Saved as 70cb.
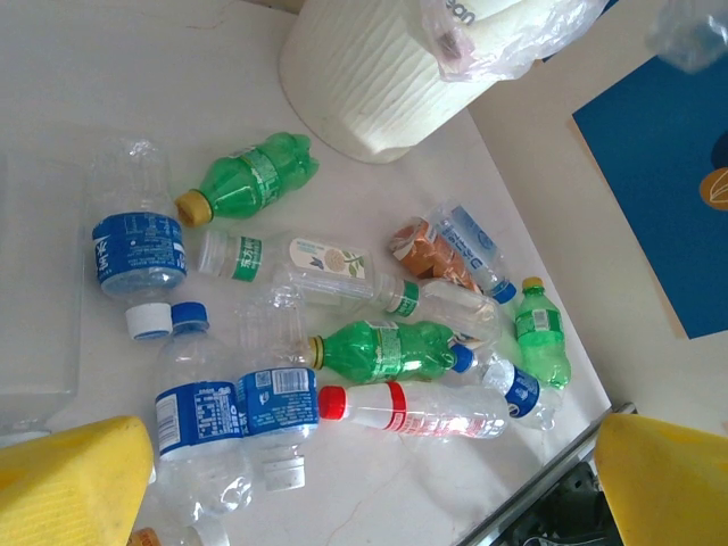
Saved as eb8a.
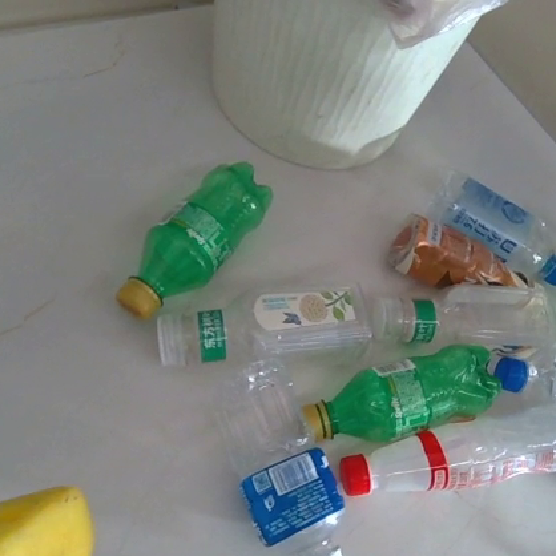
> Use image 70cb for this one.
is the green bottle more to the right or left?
left
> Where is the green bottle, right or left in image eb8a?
left
